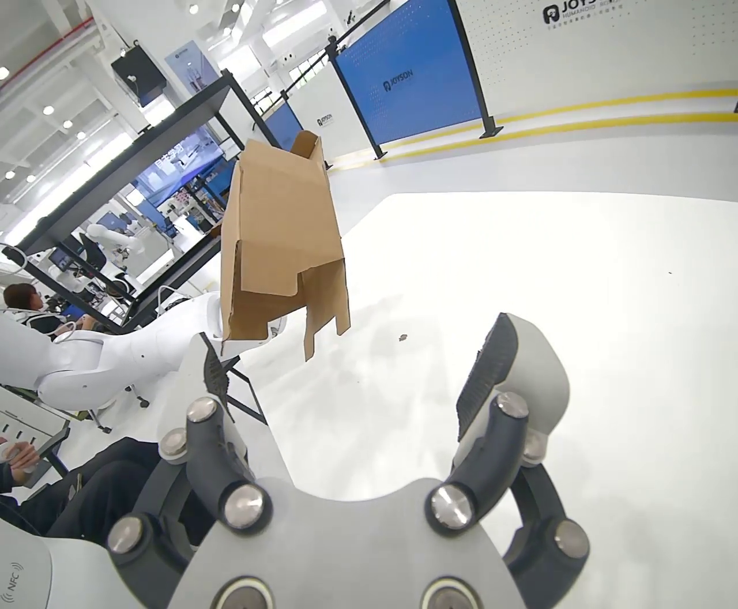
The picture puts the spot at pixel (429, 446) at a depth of 0.3 metres.
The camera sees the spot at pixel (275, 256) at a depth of 0.2 metres.
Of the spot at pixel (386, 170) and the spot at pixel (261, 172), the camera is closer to the spot at pixel (261, 172).
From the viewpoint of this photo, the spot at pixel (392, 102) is 2.4 metres away.
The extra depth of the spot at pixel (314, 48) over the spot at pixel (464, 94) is 1.9 metres.
